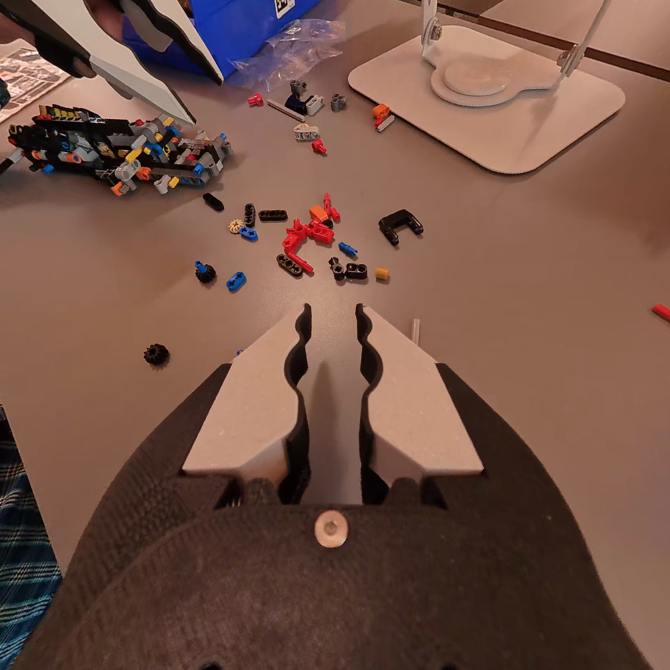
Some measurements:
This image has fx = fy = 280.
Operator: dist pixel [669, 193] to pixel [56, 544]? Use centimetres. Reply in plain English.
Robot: Looks like 44.8cm.
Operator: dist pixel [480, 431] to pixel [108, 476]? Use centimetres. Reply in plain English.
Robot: Looks like 19.1cm.
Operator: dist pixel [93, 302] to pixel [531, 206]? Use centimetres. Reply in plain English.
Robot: Looks like 33.5cm.
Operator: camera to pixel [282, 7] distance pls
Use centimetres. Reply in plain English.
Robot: Depth: 34.6cm.
